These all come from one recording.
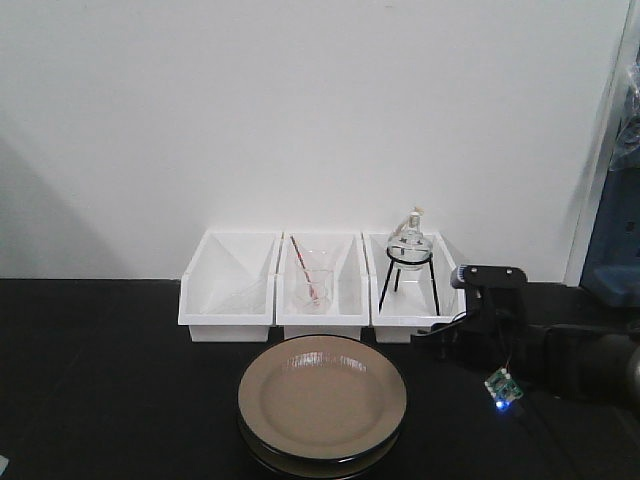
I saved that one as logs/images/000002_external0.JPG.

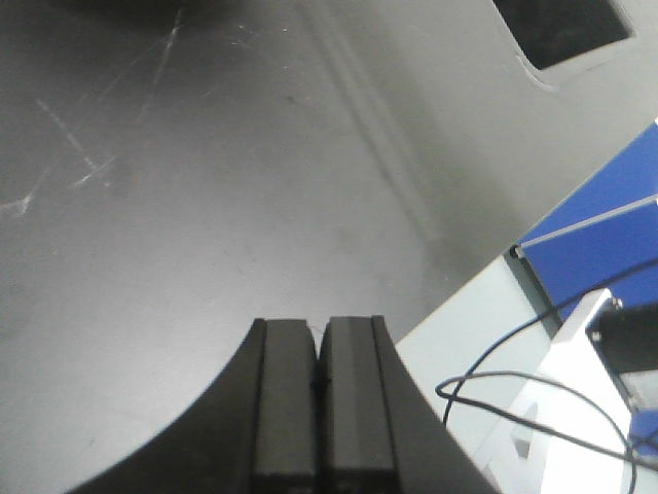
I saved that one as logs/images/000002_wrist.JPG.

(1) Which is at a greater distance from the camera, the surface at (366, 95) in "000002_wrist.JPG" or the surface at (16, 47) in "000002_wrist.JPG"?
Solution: The surface at (366, 95) in "000002_wrist.JPG"
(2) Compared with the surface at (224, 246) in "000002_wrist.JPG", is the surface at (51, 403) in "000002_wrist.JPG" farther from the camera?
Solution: No
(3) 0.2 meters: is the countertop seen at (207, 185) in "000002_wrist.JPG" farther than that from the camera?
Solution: Yes
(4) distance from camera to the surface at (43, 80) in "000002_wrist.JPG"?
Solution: 0.28 meters
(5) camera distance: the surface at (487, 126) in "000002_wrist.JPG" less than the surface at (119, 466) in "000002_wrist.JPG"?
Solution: No
